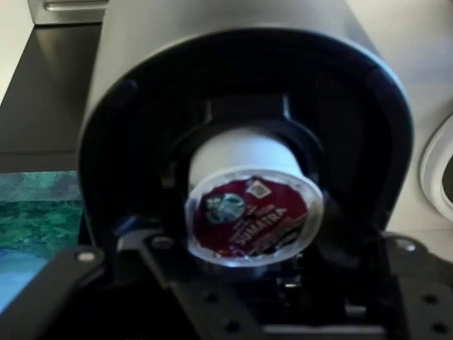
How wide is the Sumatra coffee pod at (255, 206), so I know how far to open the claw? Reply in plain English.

About 40 mm across.

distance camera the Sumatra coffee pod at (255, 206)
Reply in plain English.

The camera is 148 mm from the Sumatra coffee pod at (255, 206).

